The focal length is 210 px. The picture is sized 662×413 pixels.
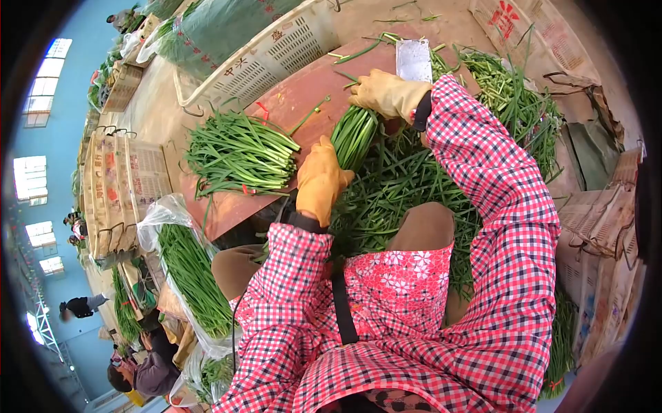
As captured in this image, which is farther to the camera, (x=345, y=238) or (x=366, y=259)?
(x=345, y=238)

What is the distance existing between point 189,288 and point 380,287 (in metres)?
0.74

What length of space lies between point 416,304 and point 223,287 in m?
0.43

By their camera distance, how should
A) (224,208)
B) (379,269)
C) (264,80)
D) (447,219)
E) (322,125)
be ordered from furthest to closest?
(264,80), (224,208), (322,125), (379,269), (447,219)

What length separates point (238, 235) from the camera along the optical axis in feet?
2.58

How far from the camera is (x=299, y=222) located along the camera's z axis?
1.092ft

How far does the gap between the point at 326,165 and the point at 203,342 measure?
0.75m

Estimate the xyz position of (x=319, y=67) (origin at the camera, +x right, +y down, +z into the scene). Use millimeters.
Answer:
(-26, -360, 439)

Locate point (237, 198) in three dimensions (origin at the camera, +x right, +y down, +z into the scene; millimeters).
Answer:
(-249, -34, 531)

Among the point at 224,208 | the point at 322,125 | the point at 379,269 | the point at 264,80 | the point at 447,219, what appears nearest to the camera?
the point at 447,219

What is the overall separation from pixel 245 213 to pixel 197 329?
536 mm

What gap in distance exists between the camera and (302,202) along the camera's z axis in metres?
0.34

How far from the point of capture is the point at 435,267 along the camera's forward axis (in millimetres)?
325

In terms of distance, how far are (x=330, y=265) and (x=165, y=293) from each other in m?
1.12

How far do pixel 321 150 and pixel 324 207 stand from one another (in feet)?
0.37

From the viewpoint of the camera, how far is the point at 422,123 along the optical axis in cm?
26.8

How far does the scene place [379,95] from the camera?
0.31 meters

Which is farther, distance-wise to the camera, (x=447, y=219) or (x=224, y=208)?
(x=224, y=208)

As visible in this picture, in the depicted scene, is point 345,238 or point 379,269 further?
point 345,238

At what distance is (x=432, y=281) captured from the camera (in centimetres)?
33.1

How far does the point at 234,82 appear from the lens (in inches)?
25.05

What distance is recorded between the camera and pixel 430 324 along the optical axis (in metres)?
0.35

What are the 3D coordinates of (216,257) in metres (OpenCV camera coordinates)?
(-0.274, 0.112, 0.452)
